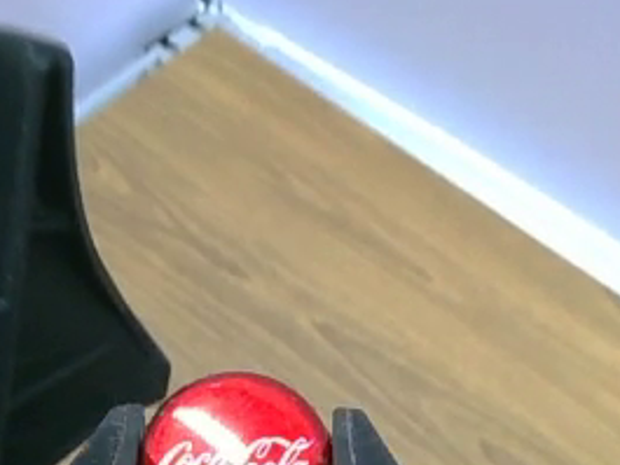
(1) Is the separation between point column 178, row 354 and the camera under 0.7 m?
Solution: yes
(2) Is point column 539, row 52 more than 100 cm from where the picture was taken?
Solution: no
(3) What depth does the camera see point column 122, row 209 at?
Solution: Looks like 60.6 cm.
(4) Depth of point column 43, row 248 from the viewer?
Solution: 20.2 cm or so.
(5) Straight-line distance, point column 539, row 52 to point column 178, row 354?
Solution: Close to 27.8 cm.
